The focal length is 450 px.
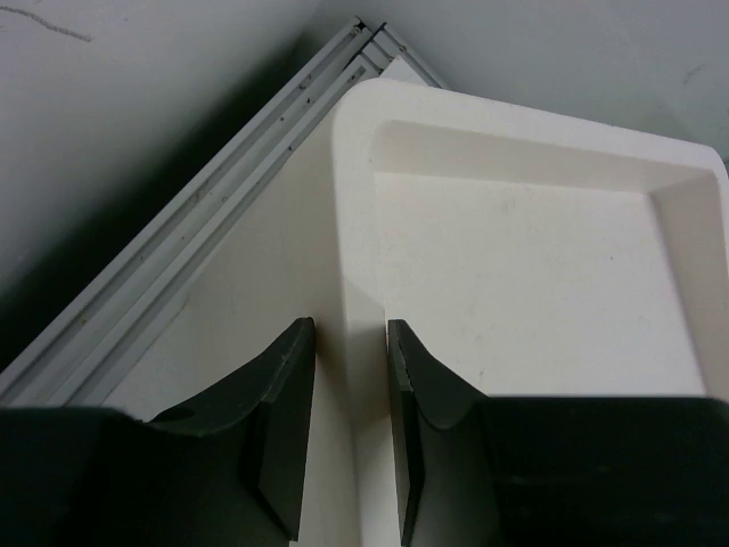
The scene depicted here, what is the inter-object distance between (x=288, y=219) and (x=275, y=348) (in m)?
0.064

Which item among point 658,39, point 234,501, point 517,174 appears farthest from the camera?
point 658,39

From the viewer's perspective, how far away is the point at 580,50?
48.4cm

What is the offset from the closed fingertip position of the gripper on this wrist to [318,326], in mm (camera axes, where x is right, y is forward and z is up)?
(-10, -9, 2)

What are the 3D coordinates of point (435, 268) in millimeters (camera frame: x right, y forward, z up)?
(28, 185, 5)

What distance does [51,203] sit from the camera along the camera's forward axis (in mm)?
315

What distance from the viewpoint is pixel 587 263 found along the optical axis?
229 millimetres

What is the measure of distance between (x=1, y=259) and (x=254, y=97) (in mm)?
367

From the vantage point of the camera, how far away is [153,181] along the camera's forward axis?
44.4cm

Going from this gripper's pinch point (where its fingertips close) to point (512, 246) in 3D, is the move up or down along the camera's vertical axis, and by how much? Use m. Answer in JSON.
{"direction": "up", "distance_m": 0.031}

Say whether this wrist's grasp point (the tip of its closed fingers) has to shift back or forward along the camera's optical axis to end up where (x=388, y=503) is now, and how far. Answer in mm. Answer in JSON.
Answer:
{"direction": "back", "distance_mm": 22}

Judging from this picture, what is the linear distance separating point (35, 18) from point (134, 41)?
8.1 centimetres

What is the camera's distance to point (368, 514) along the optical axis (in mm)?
126

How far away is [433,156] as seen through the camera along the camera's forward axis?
0.577ft

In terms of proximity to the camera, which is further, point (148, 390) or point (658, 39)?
point (658, 39)

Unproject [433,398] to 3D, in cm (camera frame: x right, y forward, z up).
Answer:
(1.2, 8.1, -2.2)

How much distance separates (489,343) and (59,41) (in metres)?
0.254

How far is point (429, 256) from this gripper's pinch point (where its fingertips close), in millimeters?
53

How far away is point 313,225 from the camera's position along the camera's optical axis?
0.476 feet

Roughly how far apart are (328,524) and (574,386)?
0.441 ft

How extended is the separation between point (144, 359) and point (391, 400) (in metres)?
0.282

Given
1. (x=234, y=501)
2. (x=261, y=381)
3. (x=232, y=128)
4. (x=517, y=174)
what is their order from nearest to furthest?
(x=234, y=501) < (x=261, y=381) < (x=517, y=174) < (x=232, y=128)

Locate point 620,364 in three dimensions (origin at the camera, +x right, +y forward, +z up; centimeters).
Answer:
(13.1, 22.9, -4.4)

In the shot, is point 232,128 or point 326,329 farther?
point 232,128

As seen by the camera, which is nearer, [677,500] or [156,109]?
[677,500]

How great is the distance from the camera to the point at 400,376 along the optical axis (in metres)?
0.095

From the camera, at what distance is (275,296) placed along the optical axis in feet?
0.581
